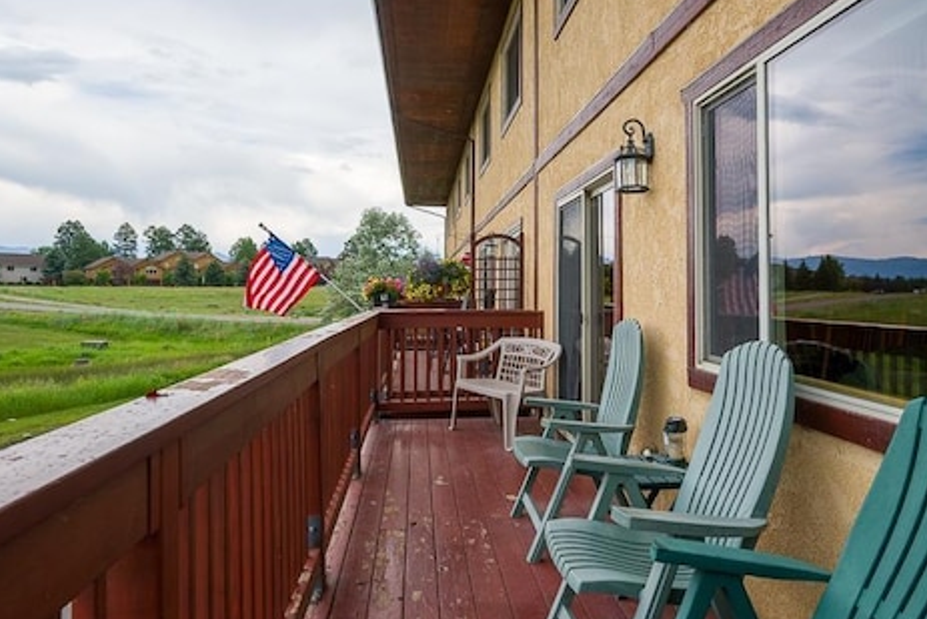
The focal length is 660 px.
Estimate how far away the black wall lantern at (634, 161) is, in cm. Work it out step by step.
Edge pixels: (637, 118), (627, 195)
Physical span ≈ 37.3 cm
Span in pixels = √((637 - 627)² + (195 - 118)²) = 78 px
Distance = focal length · physical span / span in pixels = 660 · 37.3 / 78 = 315.6 cm
